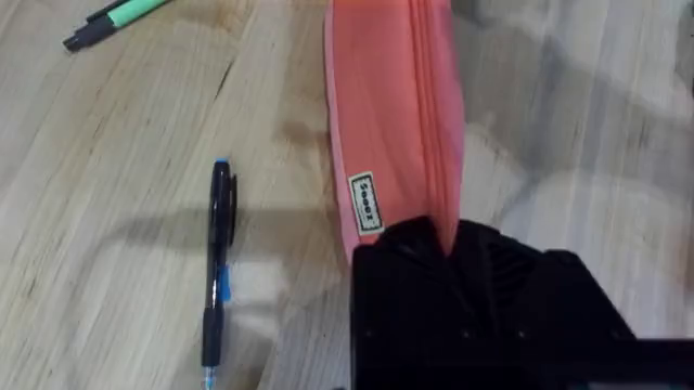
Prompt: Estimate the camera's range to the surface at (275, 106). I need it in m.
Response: The camera is 0.280 meters from the surface at (275, 106).

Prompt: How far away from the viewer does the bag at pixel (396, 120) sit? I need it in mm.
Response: Roughly 197 millimeters.

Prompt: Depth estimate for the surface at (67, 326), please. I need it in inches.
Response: 9.2 inches, roughly.

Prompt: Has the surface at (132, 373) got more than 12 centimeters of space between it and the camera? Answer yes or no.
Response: Yes.

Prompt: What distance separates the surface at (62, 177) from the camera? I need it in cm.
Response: Maybe 24.7 centimeters.

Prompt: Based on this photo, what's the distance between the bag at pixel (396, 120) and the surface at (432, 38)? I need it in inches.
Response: Around 1.7 inches.

